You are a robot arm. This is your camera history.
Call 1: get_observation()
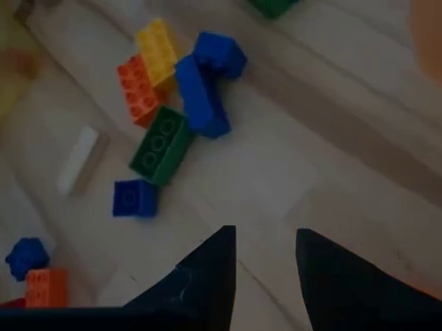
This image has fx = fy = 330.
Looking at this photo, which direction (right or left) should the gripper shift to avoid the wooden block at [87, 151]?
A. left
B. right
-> B.
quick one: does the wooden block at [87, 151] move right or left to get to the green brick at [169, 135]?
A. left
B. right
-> B.
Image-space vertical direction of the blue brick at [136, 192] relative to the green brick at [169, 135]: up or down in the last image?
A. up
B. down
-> B.
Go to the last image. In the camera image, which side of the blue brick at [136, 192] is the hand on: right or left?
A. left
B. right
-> B.
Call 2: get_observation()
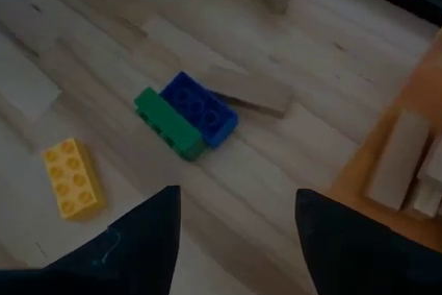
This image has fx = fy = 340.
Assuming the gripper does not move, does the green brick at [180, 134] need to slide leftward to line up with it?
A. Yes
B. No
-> B.
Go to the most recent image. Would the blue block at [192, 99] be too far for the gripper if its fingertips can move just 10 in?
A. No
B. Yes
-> A.
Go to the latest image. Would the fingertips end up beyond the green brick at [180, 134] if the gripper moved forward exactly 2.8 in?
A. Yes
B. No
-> B.
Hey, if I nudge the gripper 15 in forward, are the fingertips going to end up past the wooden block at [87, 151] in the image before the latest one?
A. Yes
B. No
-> A.
